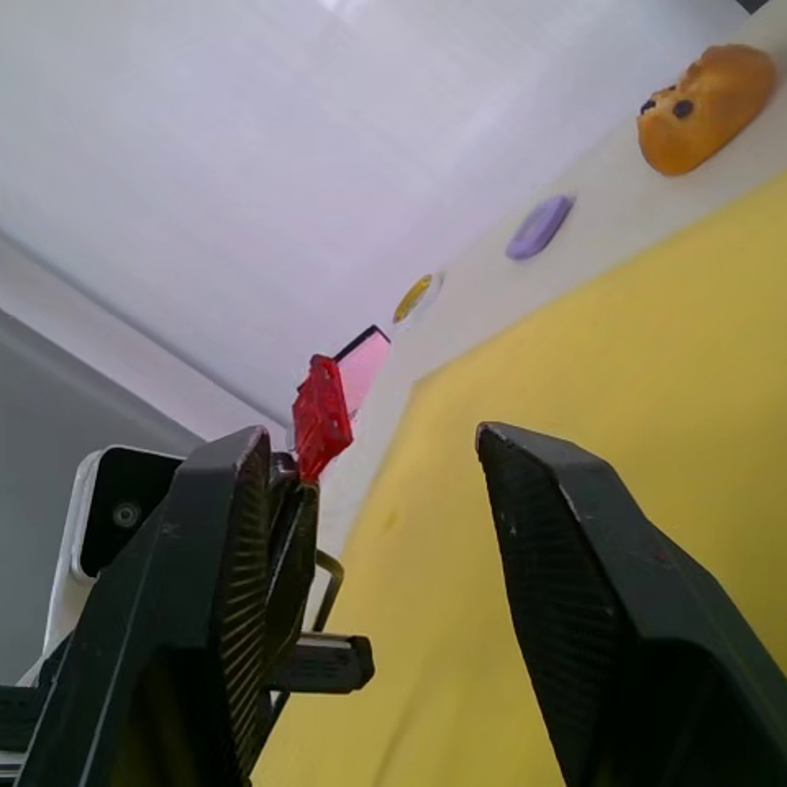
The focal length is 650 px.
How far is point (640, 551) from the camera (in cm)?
6.5
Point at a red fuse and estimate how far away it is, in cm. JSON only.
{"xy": [333, 413], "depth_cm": 11.6}
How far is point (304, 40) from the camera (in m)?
0.865
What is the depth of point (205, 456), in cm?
8.2
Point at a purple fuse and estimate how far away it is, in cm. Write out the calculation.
Position in the image: (536, 230)
Edge pixels: (515, 259), (563, 195)
Apparent size = sqrt((563 - 515)^2 + (259 - 195)^2) = 80 px
Actual size: about 7.4 cm
Distance = focal length * actual size / apparent size = 650 * 7.4 / 80 = 60.1 cm
